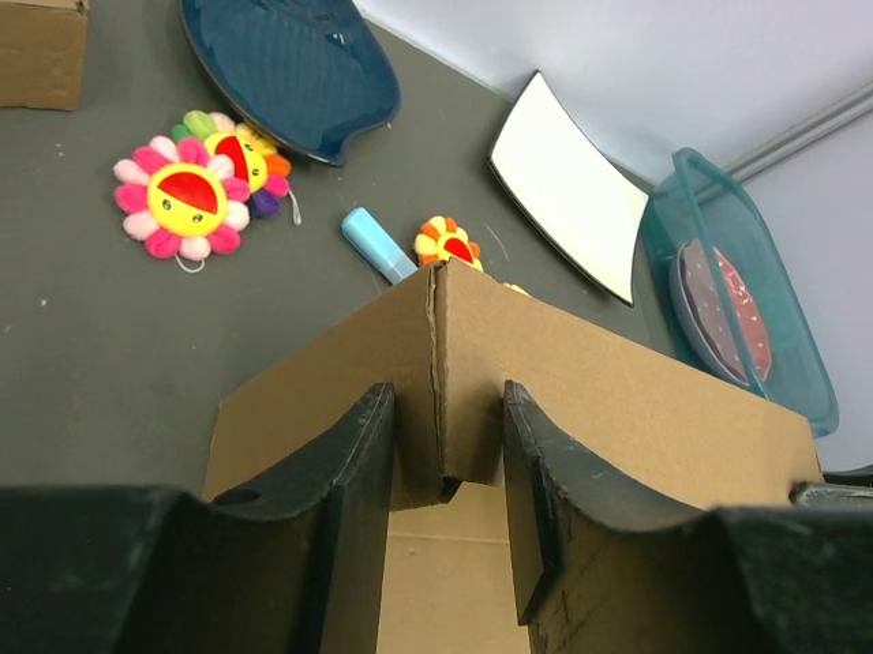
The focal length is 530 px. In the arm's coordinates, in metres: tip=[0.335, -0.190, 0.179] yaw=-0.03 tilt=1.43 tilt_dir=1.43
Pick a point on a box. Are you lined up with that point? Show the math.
Box: pixel (44, 33)
Where the gripper would land, going straight down: (446, 396)
Offset right in the picture ≈ -0.143 m
Offset up in the picture ≈ 0.176 m
Picture right, in the arm's axes = (cos(yaw), sin(yaw)) = (cos(-0.03), sin(-0.03)) = (1.000, -0.030)
Picture up, in the arm's axes = (-sin(yaw), cos(yaw)) = (0.030, 1.000)
Move = offset right × picture right + offset up × picture up = -0.143 × (1.000, -0.030) + 0.176 × (0.030, 1.000) = (-0.138, 0.180) m
New position = tip + move = (0.335, -0.190) + (-0.138, 0.180) = (0.197, -0.010) m
Distance to move = √((-0.138)² + 0.180²) = 0.227 m
Lined up (within 0.02 m)? 0.227 ≥ 0.02, so no
